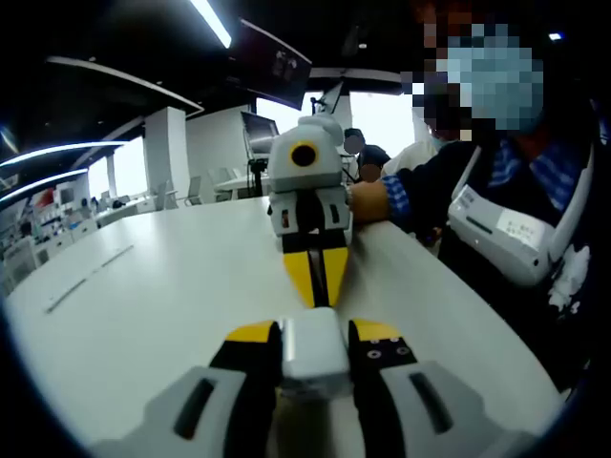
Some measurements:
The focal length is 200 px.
(1) How far into the scene is the point at (347, 94), counting from the camera?
A: 863 centimetres B: 424 centimetres
Solution: B
(2) Please report the distance between the lens and the point at (333, 329).
A: 10 centimetres B: 18 centimetres C: 5 centimetres
Solution: A
(3) So how far away from us is the point at (182, 96) in this picture?
A: 524 centimetres B: 300 centimetres
Solution: B
(4) how far away is the point at (182, 96) from the point at (326, 187)
A: 481 centimetres B: 162 centimetres C: 94 centimetres D: 279 centimetres
Solution: A
(5) How far is the point at (326, 187) from me, looking through this camera?
A: 21 centimetres B: 41 centimetres C: 11 centimetres D: 81 centimetres
Solution: A
